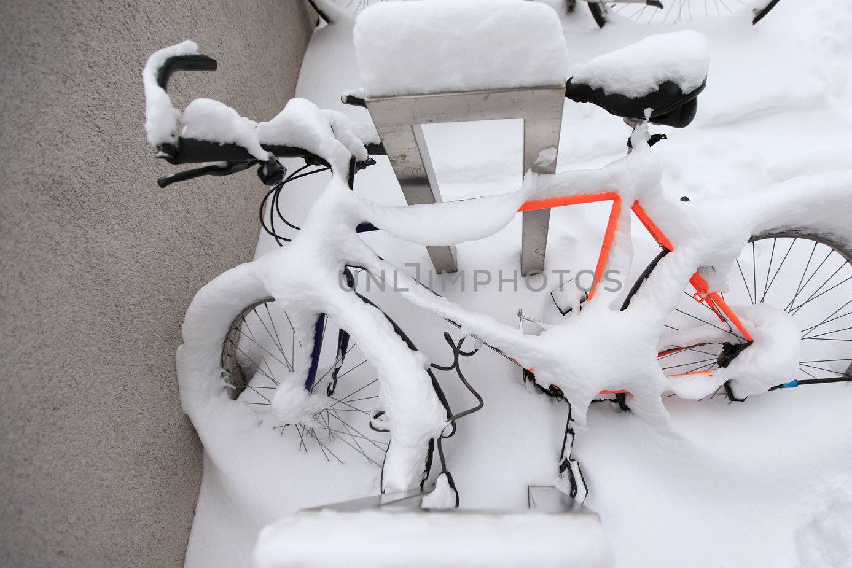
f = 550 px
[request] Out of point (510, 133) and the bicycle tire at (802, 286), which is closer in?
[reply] bicycle tire at (802, 286)
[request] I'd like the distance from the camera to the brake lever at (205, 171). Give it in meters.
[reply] 0.913
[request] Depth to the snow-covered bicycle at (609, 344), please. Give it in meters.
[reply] 1.085
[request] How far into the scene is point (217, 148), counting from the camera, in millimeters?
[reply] 901
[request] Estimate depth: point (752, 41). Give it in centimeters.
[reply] 191.6
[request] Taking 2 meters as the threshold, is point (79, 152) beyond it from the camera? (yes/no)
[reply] No.
